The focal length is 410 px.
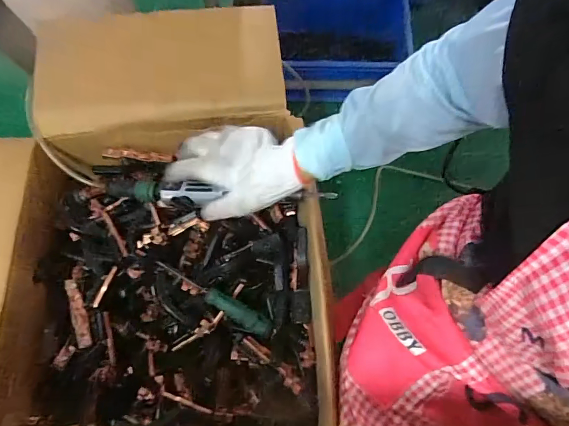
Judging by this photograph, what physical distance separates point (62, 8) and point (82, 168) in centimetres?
21.3

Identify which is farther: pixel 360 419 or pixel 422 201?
pixel 422 201

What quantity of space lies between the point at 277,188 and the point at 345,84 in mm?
897

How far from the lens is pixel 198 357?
1.817 ft

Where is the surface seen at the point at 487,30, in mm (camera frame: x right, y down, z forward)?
(133, -119, 275)

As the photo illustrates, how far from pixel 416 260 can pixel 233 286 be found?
0.236 m

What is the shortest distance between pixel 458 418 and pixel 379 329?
0.350ft

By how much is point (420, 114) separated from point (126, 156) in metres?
0.404

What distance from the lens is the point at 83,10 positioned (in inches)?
22.11

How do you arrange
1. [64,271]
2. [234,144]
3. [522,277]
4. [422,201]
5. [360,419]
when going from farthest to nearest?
[422,201], [64,271], [234,144], [360,419], [522,277]

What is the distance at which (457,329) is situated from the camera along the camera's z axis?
0.383 metres

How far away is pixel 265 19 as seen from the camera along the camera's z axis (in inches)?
23.18

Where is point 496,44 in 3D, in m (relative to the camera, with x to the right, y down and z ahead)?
(0.136, -0.108, 0.271)

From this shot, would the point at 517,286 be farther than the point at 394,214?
No

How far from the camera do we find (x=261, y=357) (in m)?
0.489

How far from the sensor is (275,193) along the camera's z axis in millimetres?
436

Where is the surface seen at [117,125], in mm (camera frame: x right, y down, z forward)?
(-222, -115, 546)

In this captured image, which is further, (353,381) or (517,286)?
(353,381)

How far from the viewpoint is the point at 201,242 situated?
58.1 cm

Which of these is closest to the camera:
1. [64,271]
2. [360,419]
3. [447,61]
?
[447,61]

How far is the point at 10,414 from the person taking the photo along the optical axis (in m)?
0.444

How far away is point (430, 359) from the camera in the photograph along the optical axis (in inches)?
14.67

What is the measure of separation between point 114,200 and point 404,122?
1.308 ft
